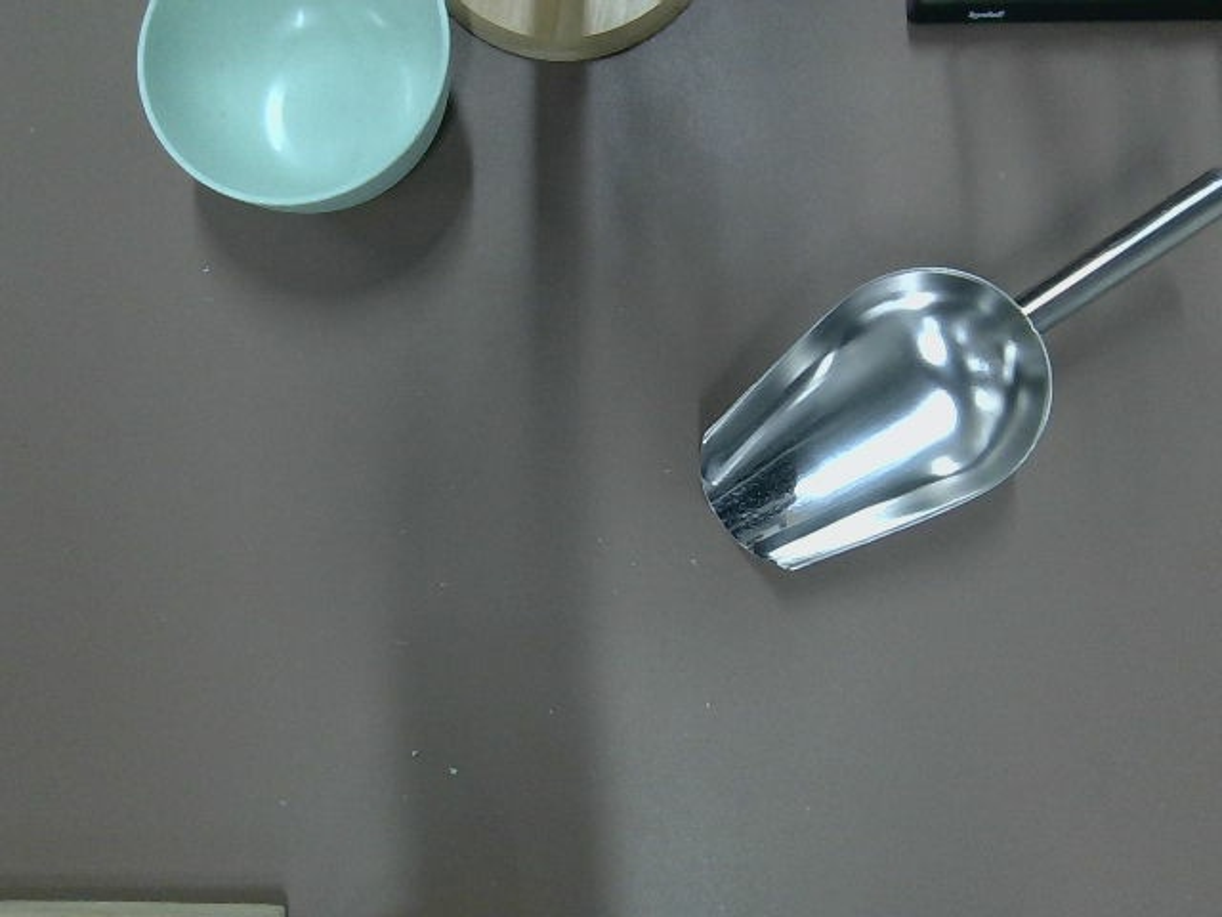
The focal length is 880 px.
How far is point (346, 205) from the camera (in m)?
0.388
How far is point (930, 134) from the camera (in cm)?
40.9
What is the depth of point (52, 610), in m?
0.415
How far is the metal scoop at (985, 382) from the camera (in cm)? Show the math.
Real size ~ 8.8 cm
Opposite edges: (933, 267), (1021, 460)
Size in pixels = sqrt((1021 - 933)**2 + (460 - 267)**2) = 212 px
Distance from the camera = focal length * real size / size in pixels = 880 * 8.8 / 212 = 36.5 cm
